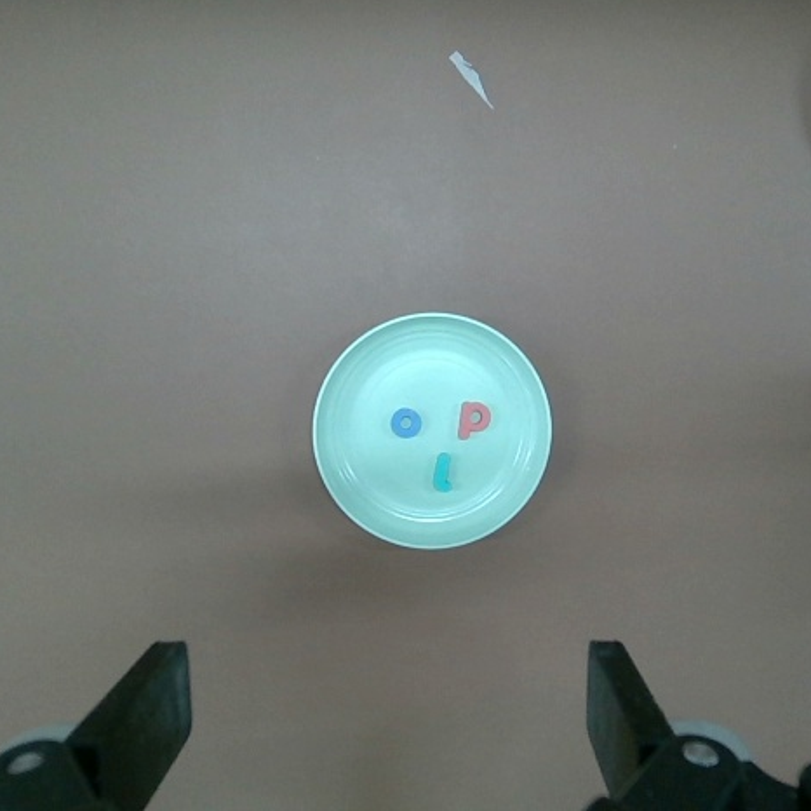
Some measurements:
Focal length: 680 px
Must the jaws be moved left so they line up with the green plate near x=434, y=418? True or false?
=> false
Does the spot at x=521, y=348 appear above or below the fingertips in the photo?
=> above
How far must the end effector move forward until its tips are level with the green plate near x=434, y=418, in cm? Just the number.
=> 41.7
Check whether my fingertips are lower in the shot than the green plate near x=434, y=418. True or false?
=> true
